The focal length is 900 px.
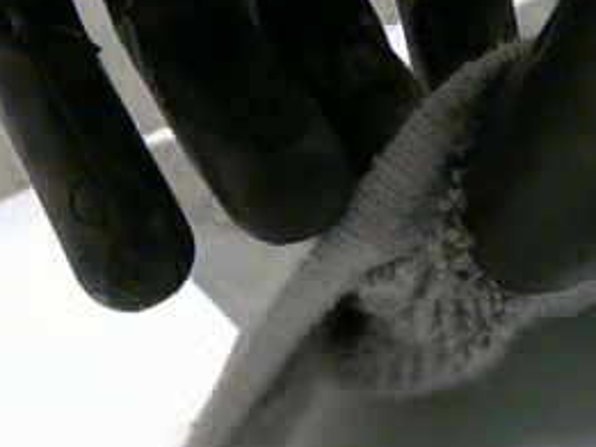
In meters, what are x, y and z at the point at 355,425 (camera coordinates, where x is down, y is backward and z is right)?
(0.070, -0.304, 0.020)

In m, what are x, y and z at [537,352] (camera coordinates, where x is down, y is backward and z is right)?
(0.046, -0.311, 0.086)

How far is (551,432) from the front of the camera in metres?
0.280

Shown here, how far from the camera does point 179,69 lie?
131 mm

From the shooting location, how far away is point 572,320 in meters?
0.321

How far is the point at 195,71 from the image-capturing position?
0.130 meters

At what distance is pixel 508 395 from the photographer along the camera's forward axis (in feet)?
0.979

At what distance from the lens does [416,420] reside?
0.299 m

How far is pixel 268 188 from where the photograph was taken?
12.6 centimetres

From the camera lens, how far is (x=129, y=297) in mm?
127

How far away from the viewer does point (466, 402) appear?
0.984 ft
